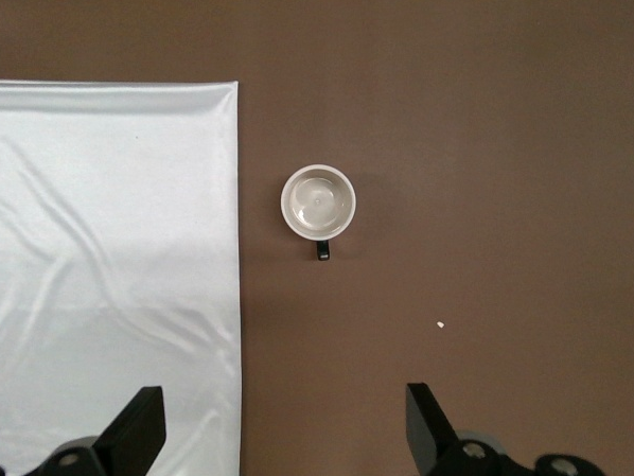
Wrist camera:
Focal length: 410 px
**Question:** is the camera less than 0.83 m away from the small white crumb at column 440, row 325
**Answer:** yes

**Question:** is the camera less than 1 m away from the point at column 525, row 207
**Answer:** yes

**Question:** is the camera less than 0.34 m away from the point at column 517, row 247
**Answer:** no

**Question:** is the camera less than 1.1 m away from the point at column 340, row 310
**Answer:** yes

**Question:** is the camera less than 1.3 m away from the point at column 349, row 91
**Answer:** yes

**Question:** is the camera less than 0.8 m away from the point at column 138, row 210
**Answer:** yes

